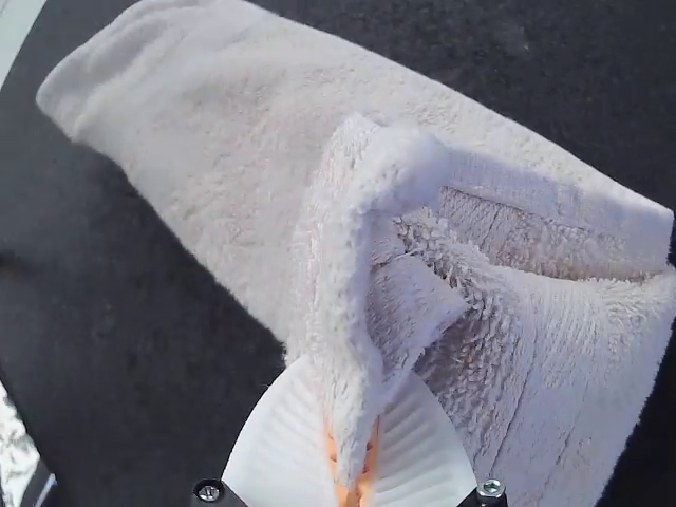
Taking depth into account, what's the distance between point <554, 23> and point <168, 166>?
169 mm

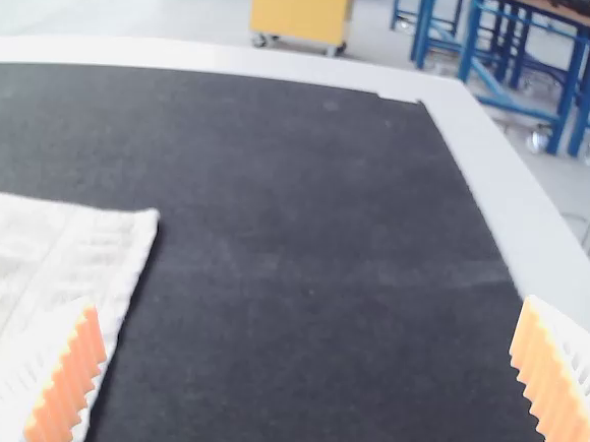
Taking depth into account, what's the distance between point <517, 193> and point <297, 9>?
3105 mm

